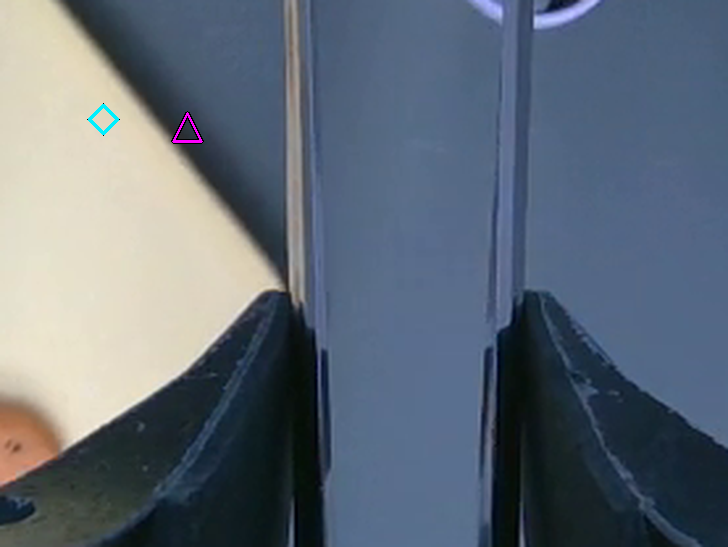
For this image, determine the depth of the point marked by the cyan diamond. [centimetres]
Roughly 28.9 centimetres.
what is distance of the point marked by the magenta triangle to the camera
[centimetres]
Roughly 28.9 centimetres.
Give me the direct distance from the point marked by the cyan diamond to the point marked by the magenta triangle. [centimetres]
Roughly 2.3 centimetres.
